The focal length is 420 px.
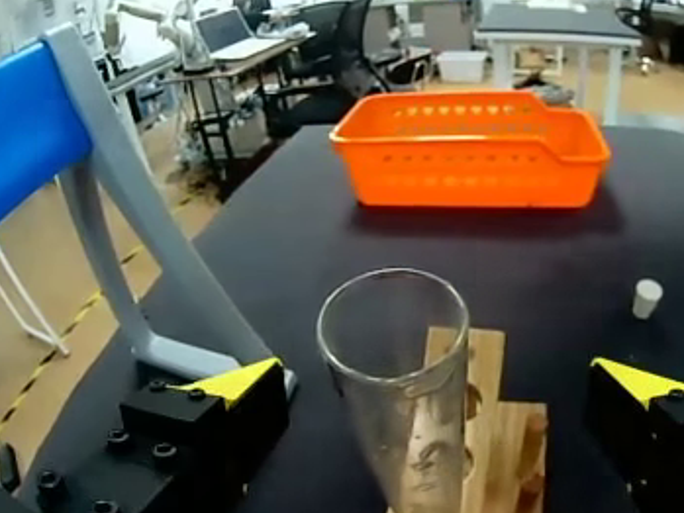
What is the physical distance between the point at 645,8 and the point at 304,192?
4.540 m

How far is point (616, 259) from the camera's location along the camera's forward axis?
1.056 feet

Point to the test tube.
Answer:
(404, 431)

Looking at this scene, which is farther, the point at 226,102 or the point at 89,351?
the point at 226,102

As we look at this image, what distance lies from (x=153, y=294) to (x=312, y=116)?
1407 millimetres

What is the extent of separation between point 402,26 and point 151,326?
3888 mm

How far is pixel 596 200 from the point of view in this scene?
15.52 inches

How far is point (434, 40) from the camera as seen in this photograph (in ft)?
10.936

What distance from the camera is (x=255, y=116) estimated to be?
8.117 ft

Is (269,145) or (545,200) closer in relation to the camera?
(545,200)

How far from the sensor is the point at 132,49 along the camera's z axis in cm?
436.9

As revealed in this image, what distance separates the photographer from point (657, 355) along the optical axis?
0.235 meters

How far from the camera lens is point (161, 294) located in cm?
42.1

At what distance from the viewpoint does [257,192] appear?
0.555 meters

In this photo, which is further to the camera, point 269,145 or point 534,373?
point 269,145

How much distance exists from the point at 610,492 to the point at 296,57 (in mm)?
3134

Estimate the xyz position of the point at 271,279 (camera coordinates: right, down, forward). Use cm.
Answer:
(-7.0, 2.3, 40.6)

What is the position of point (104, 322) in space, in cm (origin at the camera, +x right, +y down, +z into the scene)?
(-109.5, 31.6, 166.4)
